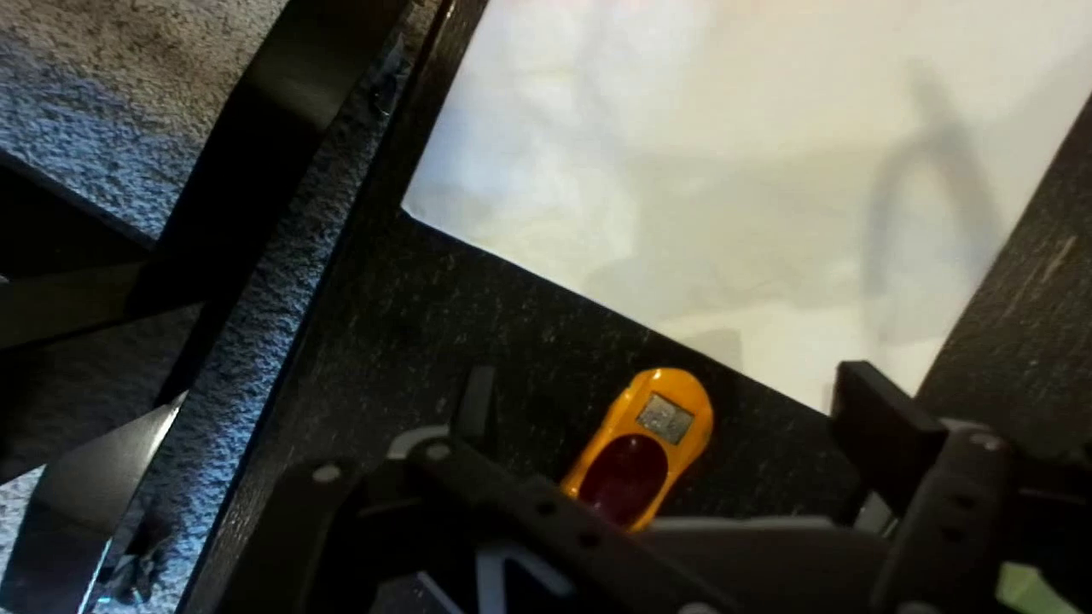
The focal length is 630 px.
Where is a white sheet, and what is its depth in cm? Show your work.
Position in the image: (726, 214)
Opposite edges: (402, 205), (1026, 205)
Apparent size = 1026 - 402 = 624 px
True size ≈ 18.4 cm
Depth = focal length × true size / apparent size = 630 × 18.4 / 624 = 18.6 cm
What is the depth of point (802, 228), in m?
0.19
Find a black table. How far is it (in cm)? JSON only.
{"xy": [409, 333], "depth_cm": 19.3}
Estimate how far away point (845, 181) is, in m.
0.18
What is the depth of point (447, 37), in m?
0.18
